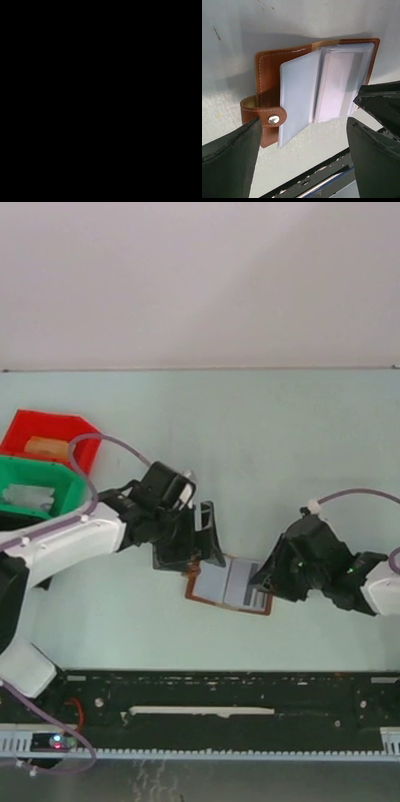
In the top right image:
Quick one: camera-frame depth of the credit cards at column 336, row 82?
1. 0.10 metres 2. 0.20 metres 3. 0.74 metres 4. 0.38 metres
2.

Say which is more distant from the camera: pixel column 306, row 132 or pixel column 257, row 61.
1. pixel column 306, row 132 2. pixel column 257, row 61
1.

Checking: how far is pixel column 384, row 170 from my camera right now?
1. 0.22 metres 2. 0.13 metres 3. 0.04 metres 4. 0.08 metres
4.

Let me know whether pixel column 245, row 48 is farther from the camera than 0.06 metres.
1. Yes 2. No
1.

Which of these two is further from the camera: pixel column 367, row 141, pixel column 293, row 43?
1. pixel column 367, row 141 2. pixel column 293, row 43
2.

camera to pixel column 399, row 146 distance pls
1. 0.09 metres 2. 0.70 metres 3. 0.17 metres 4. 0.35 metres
1.

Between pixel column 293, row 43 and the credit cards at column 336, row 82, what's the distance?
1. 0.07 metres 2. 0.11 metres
1.

